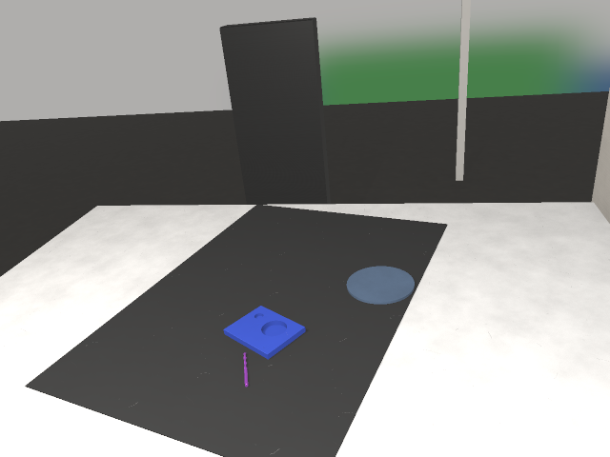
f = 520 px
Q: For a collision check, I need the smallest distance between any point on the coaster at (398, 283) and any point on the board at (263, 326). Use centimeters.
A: 10.4
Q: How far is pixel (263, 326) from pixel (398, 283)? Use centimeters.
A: 22.3
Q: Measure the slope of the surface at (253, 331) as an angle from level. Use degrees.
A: 0
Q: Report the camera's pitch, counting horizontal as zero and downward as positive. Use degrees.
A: 26
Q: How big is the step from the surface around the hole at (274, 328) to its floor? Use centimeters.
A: 0.8
